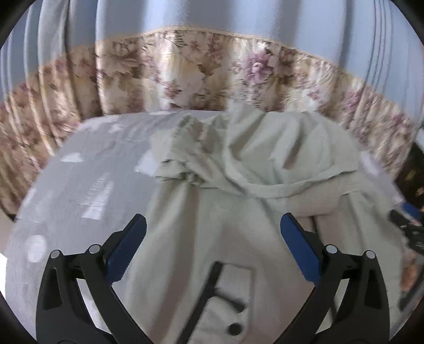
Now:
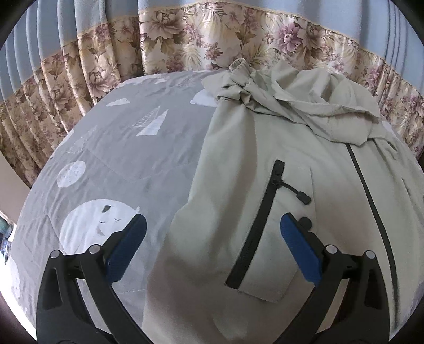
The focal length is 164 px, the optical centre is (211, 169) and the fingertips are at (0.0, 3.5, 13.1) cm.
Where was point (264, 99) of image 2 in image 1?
[209, 179]
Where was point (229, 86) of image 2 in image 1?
[170, 160]
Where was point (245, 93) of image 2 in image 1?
[187, 172]
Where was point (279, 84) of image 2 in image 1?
[233, 151]
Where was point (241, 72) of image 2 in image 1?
[187, 139]
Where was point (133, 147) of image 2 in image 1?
[79, 233]
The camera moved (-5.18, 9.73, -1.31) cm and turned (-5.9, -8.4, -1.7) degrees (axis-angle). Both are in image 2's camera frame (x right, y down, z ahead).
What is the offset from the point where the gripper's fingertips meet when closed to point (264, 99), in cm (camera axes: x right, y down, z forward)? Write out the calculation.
Match in image 1: (209, 179)
Lens distortion: too large to triangulate
Estimated depth: about 22.8 cm
Right of the camera: about 8.1 cm
Down from the camera: about -10.9 cm
Offset = (right, down, depth) - fingertips = (8.1, -10.9, 22.8) - (0.0, 3.5, 13.1) = (8.1, -14.4, 9.7) cm
Between the fingers? no
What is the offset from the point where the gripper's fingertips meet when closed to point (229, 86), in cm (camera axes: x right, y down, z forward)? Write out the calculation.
Match in image 1: (170, 160)
Lens distortion: too large to triangulate
Estimated depth: about 24.0 cm
Right of the camera: about 2.9 cm
Down from the camera: about -13.5 cm
Offset = (right, down, depth) - fingertips = (2.9, -13.5, 24.0) - (0.0, 3.5, 13.1) = (2.9, -17.0, 10.9) cm
Between the fingers? no
